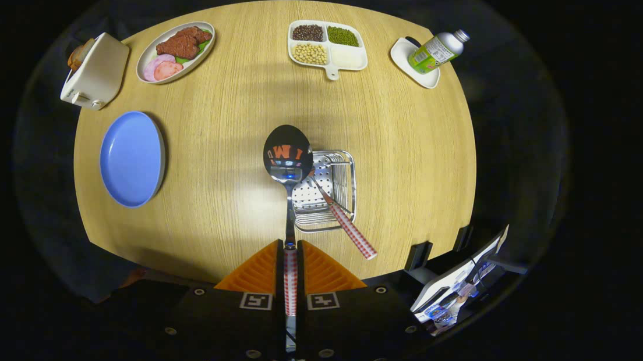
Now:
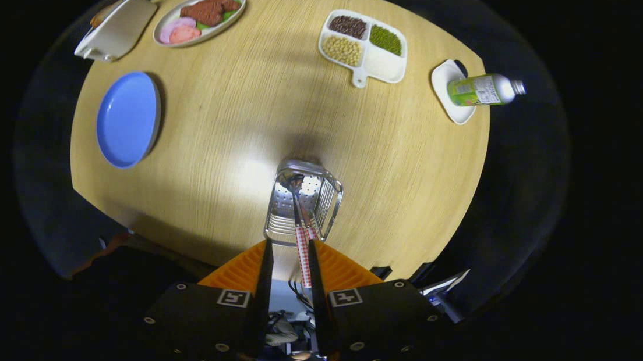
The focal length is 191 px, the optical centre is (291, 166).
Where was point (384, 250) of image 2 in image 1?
[416, 224]
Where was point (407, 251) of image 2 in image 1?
[438, 220]
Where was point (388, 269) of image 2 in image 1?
[428, 243]
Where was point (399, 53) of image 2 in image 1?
[356, 44]
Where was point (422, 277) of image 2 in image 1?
[466, 243]
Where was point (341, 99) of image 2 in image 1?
[323, 94]
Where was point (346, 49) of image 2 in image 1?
[313, 52]
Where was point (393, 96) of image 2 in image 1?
[366, 80]
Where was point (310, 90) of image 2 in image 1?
[294, 94]
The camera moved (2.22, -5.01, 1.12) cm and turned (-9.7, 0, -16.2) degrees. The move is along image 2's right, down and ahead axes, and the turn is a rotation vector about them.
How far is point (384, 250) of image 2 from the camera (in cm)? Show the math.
Same point in image 1: (416, 224)
Lens distortion: too large to triangulate
Depth by eye ≈ 31.7 cm
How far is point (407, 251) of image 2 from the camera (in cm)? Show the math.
Same point in image 1: (438, 220)
Lens distortion: too large to triangulate
Depth by eye ≈ 32.0 cm
